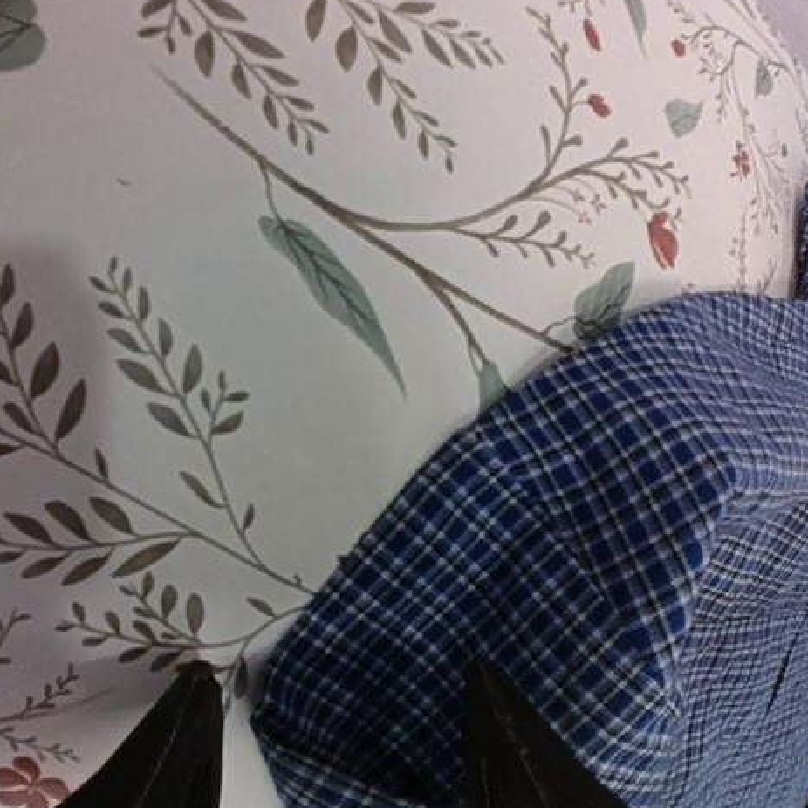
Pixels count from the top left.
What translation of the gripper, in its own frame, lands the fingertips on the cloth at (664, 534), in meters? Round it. right by 0.06 m, then up by 0.02 m, then forward by 0.01 m
